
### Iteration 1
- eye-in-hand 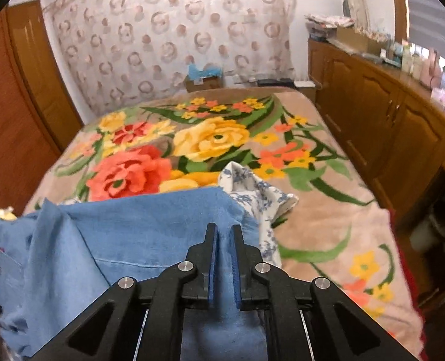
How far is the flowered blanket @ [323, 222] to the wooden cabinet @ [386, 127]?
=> 80.3cm
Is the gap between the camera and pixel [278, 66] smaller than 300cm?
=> yep
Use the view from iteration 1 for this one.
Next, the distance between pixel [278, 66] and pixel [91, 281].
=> 187.3cm
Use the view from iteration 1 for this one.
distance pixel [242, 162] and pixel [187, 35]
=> 141.4cm

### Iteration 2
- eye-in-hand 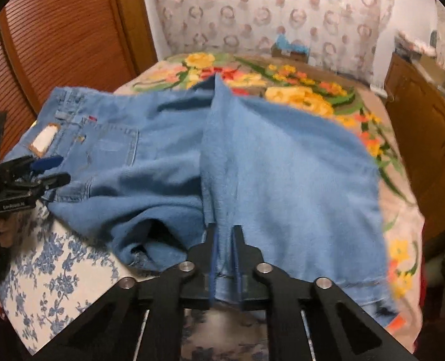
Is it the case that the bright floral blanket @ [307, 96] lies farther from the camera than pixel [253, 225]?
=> yep
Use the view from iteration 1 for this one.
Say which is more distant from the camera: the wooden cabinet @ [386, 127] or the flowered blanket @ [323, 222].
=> the wooden cabinet
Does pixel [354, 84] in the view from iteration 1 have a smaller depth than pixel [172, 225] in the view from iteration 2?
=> nope
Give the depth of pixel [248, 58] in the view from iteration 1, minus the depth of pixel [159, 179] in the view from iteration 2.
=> 130.0cm
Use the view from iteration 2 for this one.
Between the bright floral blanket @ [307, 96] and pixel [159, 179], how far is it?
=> 83.9cm
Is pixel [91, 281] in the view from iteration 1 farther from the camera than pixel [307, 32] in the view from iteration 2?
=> nope
